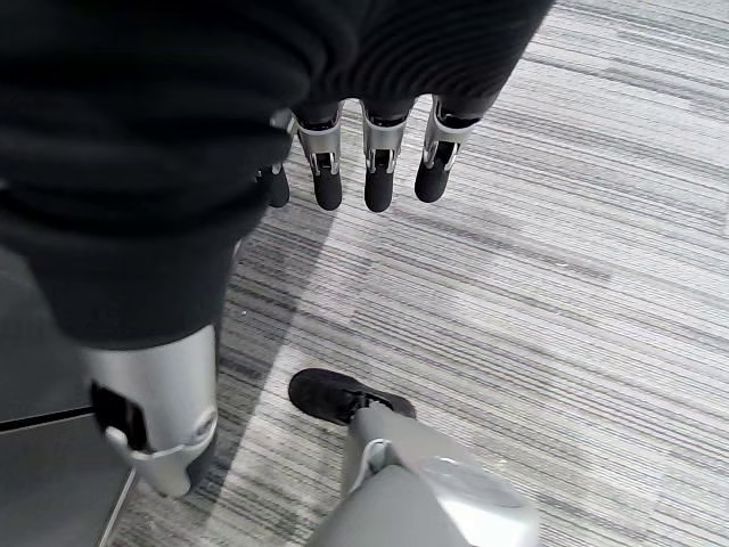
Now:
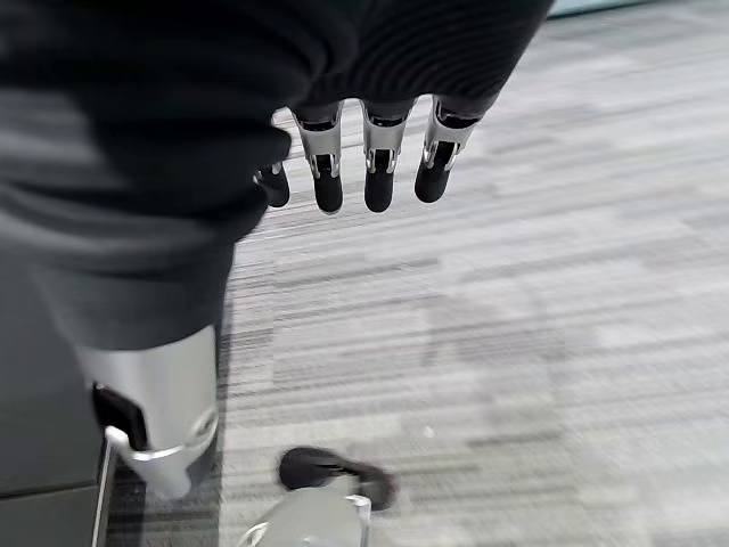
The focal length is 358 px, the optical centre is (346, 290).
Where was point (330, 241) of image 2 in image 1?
[441, 234]
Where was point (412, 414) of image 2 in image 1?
hidden
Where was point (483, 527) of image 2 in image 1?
out of view
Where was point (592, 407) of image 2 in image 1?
out of view
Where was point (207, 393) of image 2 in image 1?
on the gripper
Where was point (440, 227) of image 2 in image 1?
[589, 270]
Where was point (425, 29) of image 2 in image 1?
on the gripper
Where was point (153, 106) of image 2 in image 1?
on the gripper
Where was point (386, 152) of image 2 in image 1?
on the gripper
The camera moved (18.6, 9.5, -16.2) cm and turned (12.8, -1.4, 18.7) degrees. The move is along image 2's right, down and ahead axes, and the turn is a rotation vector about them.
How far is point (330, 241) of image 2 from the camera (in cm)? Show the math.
Same point in image 1: (441, 234)
Lens distortion: small
With the camera's turn undone = (441, 234) rotated by (-12.8, 1.4, -18.7) degrees = (439, 284)
Disparity in x = 439 - 330 = 109 px
Pixels from centre = 439 - 346 = 93 px
Depth = (focal length · move right - pixels from centre · move ahead) / disparity = (358 · 18.6 - 93 · (-16.2)) / 109 = (6658.8 - (-1506.6)) / 109 = 8165.4 / 109 = 74.9 cm
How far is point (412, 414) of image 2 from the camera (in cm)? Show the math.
Same point in image 1: hidden, so can't triangulate
Estimated depth ≈ 59.6 cm
